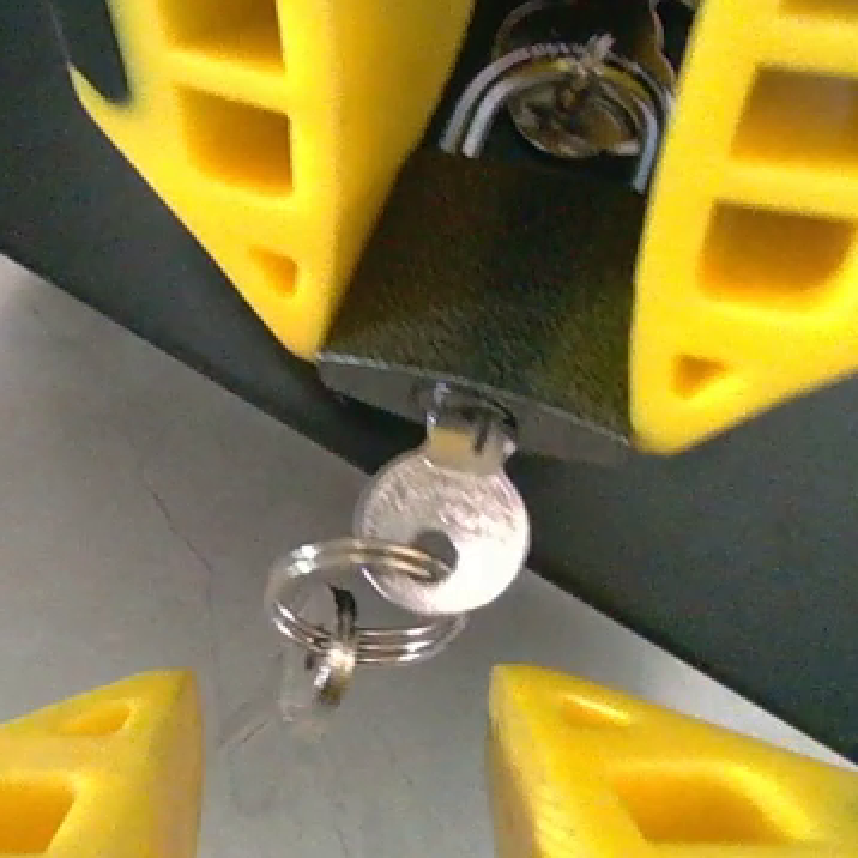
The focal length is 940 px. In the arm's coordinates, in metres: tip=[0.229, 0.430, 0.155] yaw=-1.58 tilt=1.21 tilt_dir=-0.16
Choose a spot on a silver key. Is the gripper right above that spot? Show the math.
Silver key: at (451, 523)
Going straight down, the gripper lands: below the image
Gap right in the image ≈ 0.005 m
Gap up in the image ≈ 0.014 m
Image right, in the arm's axes = (cos(yaw), sin(yaw)) = (cos(-1.58), sin(-1.58)) = (-0.009, -1.000)
Image up, in the arm's axes = (-sin(yaw), cos(yaw)) = (1.000, -0.009)
Move = gap right · image right + gap up · image up = 0.005 · (-0.009, -1.000) + 0.014 · (1.000, -0.009) = (0.014, -0.005) m
Goal = tip + move = (0.229, 0.430) + (0.014, -0.005) = (0.243, 0.425) m
Distance to move = √(0.014² + (-0.005)²) = 0.015 m
Lined up (within 0.02 m)? 0.015 < 0.02, so yes
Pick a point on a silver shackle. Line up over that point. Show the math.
Silver shackle: at (562, 109)
Going straight down, the gripper lands: below the image
Gap right in the image ≈ 0.015 m
Gap up in the image ≈ 0.065 m
Image right, in the arm's axes = (cos(yaw), sin(yaw)) = (cos(-1.58), sin(-1.58)) = (-0.009, -1.000)
Image up, in the arm's axes = (-sin(yaw), cos(yaw)) = (1.000, -0.009)
Move = gap right · image right + gap up · image up = 0.015 · (-0.009, -1.000) + 0.065 · (1.000, -0.009) = (0.065, -0.016) m
Goal = tip + move = (0.229, 0.430) + (0.065, -0.016) = (0.294, 0.414) m
Distance to move = √(0.065² + (-0.016)²) = 0.067 m
Lined up already (within 0.02 m)? 0.067 ≥ 0.02, so no
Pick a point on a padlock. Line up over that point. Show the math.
Padlock: at (509, 300)
Going straight down, the gripper lands: below the image
Gap right in the image ≈ 0.006 m
Gap up in the image ≈ 0.031 m
Image right, in the arm's axes = (cos(yaw), sin(yaw)) = (cos(-1.58), sin(-1.58)) = (-0.009, -1.000)
Image up, in the arm's axes = (-sin(yaw), cos(yaw)) = (1.000, -0.009)
Move = gap right · image right + gap up · image up = 0.006 · (-0.009, -1.000) + 0.031 · (1.000, -0.009) = (0.031, -0.006) m
Goal = tip + move = (0.229, 0.430) + (0.031, -0.006) = (0.260, 0.424) m
Distance to move = √(0.031² + (-0.006)²) = 0.032 m
Lined up already (within 0.02 m)? 0.032 ≥ 0.02, so no
